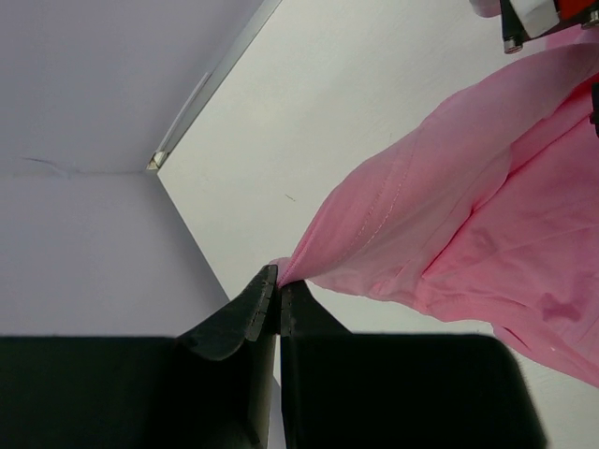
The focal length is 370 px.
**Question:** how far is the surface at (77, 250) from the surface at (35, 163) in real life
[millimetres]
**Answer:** approx 127 mm

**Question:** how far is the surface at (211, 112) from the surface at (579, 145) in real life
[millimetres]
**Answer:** approx 432 mm

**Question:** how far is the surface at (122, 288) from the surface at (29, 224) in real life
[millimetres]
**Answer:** approx 139 mm

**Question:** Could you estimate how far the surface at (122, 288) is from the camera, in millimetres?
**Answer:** That's 496 mm.

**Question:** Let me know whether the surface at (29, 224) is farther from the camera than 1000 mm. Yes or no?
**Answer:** no

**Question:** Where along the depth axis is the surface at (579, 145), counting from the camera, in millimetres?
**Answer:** I'd say 288 mm.

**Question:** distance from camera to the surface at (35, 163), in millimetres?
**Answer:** It's 477 mm away.

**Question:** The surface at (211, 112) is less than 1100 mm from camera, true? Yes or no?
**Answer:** yes

